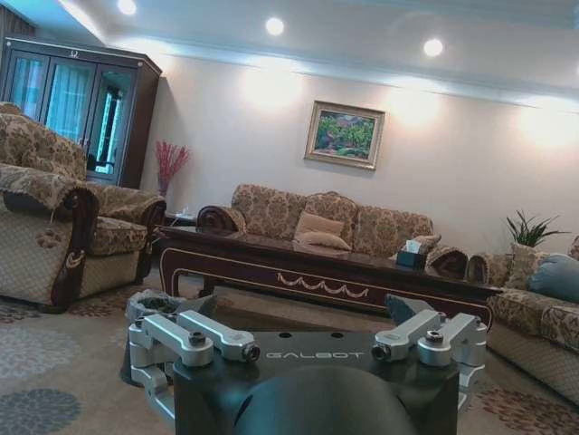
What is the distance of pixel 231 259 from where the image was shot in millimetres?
1811

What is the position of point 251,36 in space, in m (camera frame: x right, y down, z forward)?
(-0.363, -1.975, 3.813)

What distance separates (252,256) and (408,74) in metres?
3.160

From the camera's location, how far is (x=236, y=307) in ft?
8.125

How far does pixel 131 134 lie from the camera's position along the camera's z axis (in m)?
3.742

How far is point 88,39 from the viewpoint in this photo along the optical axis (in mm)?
4092

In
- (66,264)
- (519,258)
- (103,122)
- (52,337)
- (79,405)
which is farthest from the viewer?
(103,122)

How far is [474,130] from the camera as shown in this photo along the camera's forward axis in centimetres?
383.4

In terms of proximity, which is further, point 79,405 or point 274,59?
point 274,59

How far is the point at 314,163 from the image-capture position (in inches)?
155.67

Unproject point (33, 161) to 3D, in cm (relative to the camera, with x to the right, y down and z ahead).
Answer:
(-150.3, -34.6, 210.2)

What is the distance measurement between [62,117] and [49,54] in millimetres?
673

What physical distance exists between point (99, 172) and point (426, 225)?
3.448 metres

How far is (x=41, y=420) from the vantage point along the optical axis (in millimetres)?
968

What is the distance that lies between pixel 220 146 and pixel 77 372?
3110 mm

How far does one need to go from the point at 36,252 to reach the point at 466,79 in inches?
165.44

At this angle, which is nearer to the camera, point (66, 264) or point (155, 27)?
point (66, 264)

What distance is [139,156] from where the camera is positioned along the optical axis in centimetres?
398.1

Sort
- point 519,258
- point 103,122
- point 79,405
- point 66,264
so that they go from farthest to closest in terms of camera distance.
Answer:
point 103,122, point 519,258, point 66,264, point 79,405

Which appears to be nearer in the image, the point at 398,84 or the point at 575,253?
the point at 575,253

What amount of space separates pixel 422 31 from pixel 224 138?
2.252 m

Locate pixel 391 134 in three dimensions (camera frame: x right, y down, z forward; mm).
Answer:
(1173, -937, 3901)

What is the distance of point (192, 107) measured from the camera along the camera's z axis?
4.070m
